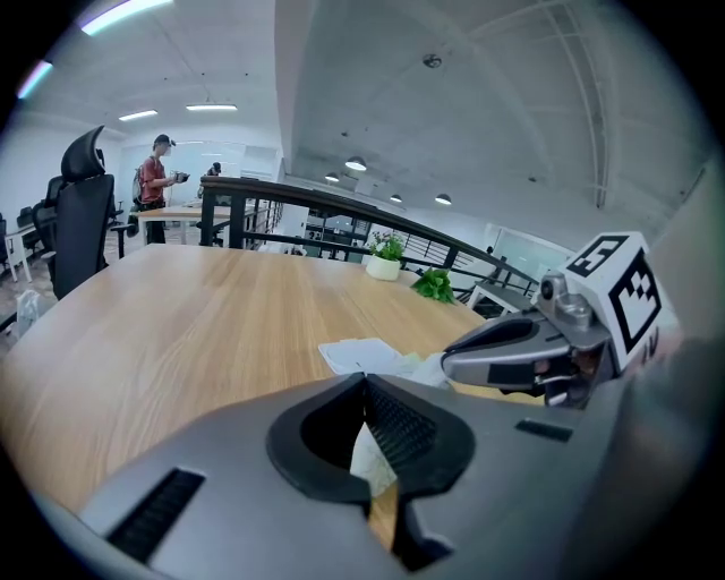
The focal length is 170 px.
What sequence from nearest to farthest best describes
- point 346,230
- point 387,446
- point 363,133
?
point 387,446 < point 363,133 < point 346,230

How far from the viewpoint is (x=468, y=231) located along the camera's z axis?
5.269 metres

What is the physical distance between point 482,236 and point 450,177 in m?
2.300

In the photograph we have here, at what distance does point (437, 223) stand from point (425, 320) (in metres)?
6.498

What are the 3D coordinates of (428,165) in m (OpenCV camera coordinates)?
(1.878, -3.493, 3.998)

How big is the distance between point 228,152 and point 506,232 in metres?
8.682

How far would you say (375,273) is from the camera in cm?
62.8

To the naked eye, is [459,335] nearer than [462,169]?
Yes

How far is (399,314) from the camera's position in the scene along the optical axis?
0.420 metres

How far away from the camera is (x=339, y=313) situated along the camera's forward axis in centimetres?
35.5

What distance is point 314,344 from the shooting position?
0.834 feet

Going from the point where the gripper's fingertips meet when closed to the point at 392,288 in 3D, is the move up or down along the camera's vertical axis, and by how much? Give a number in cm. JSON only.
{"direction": "up", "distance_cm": 6.0}

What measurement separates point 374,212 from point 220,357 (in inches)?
32.83

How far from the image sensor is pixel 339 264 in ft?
2.155

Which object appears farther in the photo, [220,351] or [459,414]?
[220,351]

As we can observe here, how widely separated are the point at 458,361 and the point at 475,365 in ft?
0.048

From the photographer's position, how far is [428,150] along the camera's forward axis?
339.1 cm

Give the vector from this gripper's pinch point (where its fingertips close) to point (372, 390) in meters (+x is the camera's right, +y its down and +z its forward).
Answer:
(-0.002, 0.008, -0.014)

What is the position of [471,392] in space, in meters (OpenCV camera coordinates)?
(0.181, 0.169, 0.229)

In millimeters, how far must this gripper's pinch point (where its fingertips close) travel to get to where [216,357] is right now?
209

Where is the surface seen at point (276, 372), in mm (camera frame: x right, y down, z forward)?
(-107, 103, 192)

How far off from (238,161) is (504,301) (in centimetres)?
583.2

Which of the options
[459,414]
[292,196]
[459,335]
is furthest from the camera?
[292,196]

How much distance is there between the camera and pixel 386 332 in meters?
0.335

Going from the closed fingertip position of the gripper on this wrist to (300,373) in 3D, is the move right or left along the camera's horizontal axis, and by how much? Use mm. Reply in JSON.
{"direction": "left", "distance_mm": 87}

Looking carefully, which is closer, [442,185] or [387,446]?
[387,446]

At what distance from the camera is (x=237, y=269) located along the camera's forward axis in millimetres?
402
